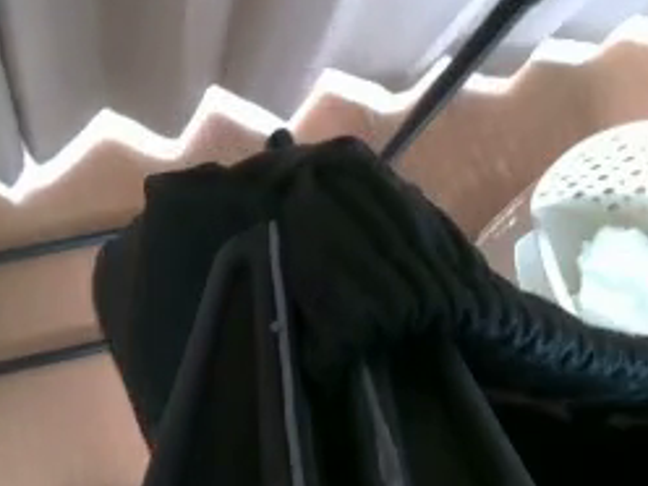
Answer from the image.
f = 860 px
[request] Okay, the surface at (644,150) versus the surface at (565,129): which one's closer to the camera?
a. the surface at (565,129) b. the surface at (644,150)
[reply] b.
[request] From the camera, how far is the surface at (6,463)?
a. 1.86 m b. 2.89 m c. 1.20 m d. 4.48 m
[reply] c.
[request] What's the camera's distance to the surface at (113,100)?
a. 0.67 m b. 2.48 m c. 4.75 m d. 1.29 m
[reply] d.
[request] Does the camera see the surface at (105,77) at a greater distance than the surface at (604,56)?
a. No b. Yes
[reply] a.
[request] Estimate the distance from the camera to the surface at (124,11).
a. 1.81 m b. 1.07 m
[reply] b.
